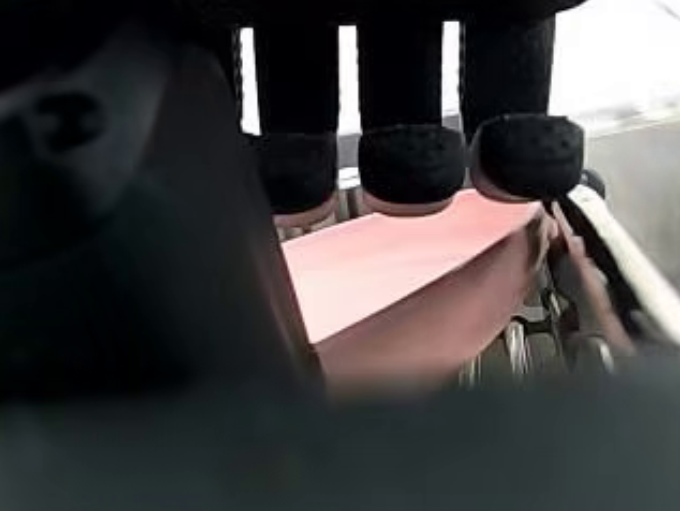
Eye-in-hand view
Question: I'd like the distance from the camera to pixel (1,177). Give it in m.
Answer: 0.047 meters

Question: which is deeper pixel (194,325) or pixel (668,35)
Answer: Pixel (668,35)

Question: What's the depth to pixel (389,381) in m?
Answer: 0.127 meters

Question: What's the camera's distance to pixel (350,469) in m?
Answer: 0.050 meters

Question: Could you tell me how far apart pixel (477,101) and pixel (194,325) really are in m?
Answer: 0.086 meters

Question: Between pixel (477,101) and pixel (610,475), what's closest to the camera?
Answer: Pixel (610,475)

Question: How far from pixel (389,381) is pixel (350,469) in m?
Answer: 0.078 meters

